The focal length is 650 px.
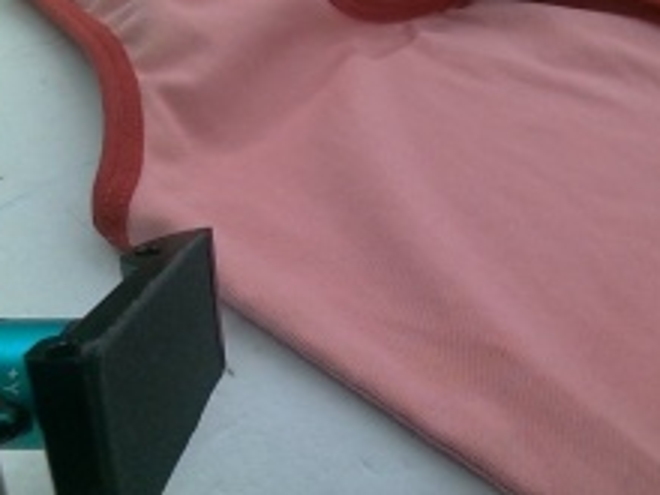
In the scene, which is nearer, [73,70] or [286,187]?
[286,187]

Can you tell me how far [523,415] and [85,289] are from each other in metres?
0.100

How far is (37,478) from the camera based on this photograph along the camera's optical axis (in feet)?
0.363

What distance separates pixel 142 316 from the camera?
0.260 feet

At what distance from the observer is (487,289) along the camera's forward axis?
6.03 inches

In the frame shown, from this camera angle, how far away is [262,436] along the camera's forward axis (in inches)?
4.98

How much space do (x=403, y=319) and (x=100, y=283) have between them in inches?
2.71

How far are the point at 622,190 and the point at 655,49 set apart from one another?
0.283 ft

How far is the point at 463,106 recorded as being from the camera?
208mm

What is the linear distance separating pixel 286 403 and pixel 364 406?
1.6 centimetres

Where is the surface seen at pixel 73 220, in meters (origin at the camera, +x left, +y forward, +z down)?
(0.062, 0.168, -0.007)

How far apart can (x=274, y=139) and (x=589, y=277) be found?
96 millimetres

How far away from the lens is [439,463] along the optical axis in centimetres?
12.2

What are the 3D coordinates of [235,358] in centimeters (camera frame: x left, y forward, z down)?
(1.9, 13.9, 2.3)

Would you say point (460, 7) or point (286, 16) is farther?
point (460, 7)

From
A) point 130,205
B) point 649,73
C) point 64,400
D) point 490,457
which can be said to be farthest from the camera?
point 649,73

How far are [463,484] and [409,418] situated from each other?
0.017 meters

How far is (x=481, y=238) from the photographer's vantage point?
16.6 centimetres

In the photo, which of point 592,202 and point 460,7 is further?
point 460,7

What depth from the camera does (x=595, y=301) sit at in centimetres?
15.1

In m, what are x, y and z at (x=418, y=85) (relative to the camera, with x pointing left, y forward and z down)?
(-0.030, 0.216, -0.054)

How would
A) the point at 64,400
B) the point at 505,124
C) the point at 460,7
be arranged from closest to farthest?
the point at 64,400 < the point at 505,124 < the point at 460,7

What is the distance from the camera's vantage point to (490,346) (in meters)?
0.141
